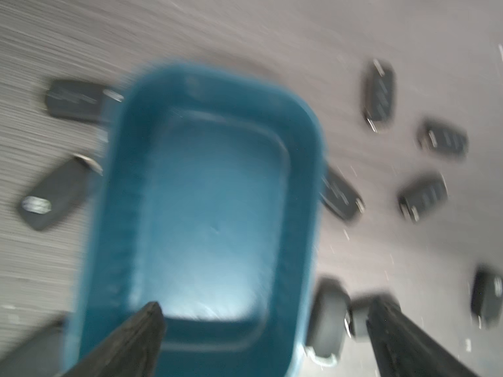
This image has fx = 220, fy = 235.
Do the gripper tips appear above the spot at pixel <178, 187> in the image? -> no
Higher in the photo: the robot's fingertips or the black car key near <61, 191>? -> the black car key near <61, 191>
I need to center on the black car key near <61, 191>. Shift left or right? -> left
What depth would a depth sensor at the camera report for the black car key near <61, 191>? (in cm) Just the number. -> 19.2
